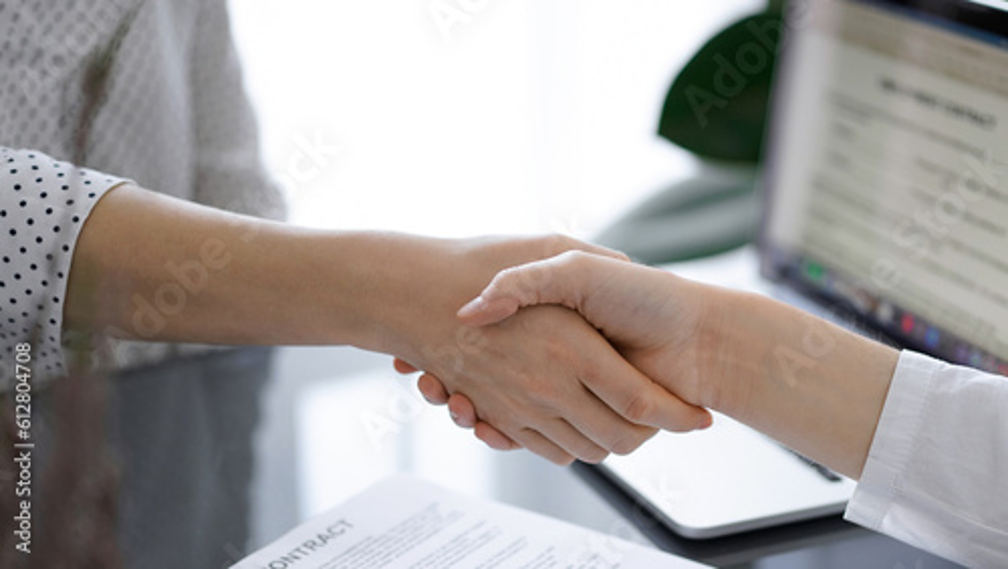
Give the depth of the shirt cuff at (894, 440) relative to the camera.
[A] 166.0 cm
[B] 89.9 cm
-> B
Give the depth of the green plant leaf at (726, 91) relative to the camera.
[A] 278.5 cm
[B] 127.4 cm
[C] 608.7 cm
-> B
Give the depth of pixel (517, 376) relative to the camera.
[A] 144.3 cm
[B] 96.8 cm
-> B
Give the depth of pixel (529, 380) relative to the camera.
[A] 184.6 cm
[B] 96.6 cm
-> B
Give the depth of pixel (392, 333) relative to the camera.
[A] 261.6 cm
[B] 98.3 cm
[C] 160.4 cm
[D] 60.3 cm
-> B
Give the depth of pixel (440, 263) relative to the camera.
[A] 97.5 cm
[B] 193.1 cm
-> A
